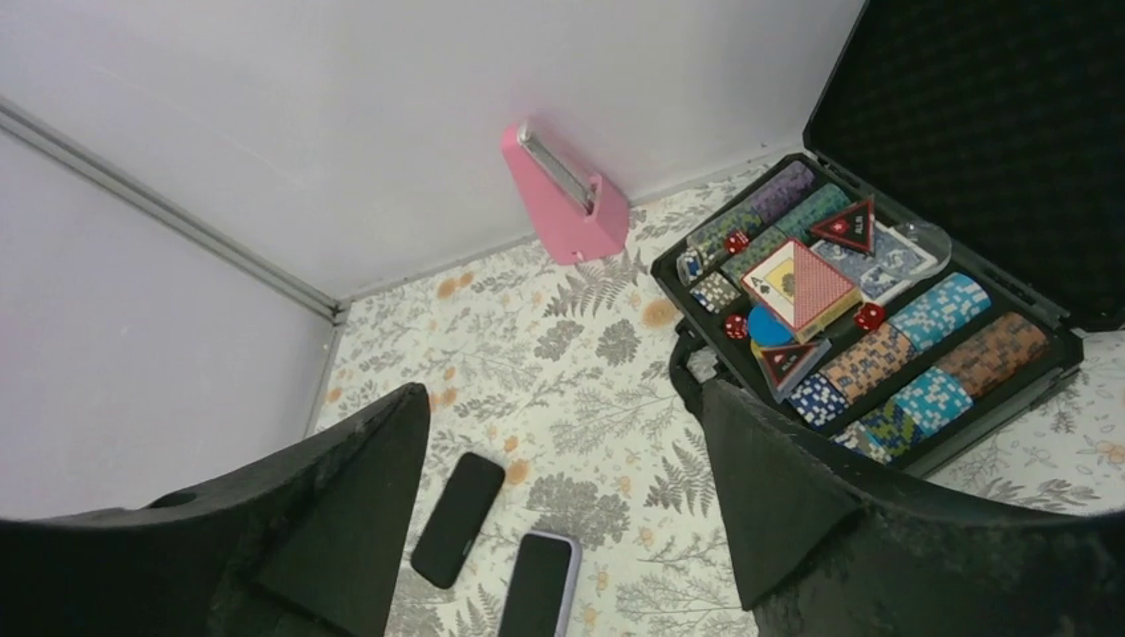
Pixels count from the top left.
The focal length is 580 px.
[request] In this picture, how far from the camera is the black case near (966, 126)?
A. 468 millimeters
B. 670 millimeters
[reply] A.
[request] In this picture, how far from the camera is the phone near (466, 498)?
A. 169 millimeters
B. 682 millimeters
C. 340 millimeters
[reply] B.
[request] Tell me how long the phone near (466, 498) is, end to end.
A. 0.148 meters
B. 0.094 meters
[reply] A.
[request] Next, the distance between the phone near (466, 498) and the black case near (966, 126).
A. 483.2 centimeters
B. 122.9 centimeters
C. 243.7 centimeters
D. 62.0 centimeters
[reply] D.
